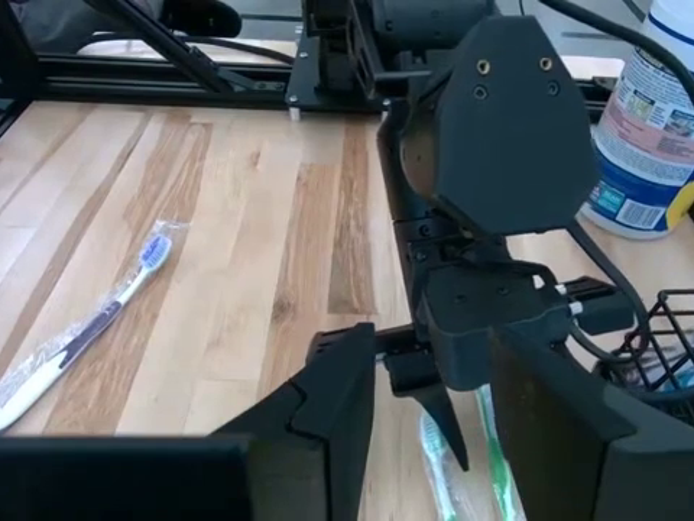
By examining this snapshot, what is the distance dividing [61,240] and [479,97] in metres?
0.402

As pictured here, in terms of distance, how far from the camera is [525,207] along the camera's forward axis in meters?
0.162

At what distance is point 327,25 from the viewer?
49.3 cm

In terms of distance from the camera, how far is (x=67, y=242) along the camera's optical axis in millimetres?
429

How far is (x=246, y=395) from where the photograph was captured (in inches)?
13.10

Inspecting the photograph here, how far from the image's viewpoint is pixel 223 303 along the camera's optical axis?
1.263 ft

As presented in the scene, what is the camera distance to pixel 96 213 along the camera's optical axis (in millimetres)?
454

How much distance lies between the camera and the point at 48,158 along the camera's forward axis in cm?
50.7

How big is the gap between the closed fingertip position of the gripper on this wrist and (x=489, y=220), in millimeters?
70

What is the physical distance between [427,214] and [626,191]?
262 millimetres

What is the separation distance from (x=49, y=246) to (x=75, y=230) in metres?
0.024

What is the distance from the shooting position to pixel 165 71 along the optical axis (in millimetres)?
591

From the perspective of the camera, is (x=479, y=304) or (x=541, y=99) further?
(x=479, y=304)

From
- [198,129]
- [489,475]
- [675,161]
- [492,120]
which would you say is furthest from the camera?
[198,129]

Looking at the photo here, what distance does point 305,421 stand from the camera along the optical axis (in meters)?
0.062

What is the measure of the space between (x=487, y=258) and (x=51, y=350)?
0.316 meters

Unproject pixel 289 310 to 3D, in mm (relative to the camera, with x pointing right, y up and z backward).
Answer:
(-45, -40, -379)

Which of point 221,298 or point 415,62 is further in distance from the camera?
point 221,298

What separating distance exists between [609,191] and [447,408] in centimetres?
27.3

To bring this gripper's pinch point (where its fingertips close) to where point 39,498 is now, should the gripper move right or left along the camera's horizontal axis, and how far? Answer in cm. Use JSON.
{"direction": "left", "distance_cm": 4.4}

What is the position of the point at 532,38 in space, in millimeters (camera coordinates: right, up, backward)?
(65, 78, -159)

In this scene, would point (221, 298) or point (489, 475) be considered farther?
point (221, 298)

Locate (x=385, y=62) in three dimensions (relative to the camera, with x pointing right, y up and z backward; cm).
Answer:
(1.8, 9.3, -22.0)

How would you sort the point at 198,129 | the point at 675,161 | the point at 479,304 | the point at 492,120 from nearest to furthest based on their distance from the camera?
the point at 492,120 < the point at 479,304 < the point at 675,161 < the point at 198,129

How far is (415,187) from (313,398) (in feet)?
0.443

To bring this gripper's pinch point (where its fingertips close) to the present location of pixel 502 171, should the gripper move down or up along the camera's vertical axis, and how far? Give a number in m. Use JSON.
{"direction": "up", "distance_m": 0.050}

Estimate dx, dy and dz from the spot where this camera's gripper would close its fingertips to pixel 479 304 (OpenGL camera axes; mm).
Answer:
(38, 0, -94)
